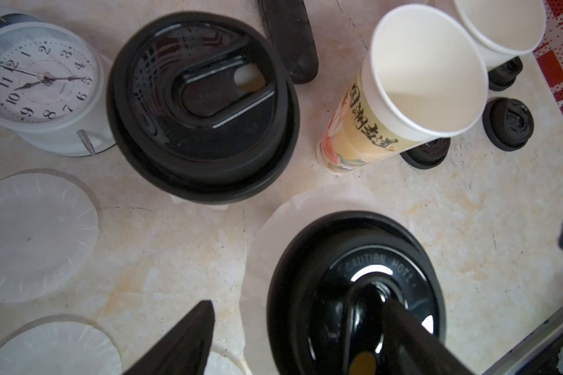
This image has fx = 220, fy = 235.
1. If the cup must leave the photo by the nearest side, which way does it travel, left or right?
right
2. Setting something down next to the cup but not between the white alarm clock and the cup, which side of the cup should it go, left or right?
right
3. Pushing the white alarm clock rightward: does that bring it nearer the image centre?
yes
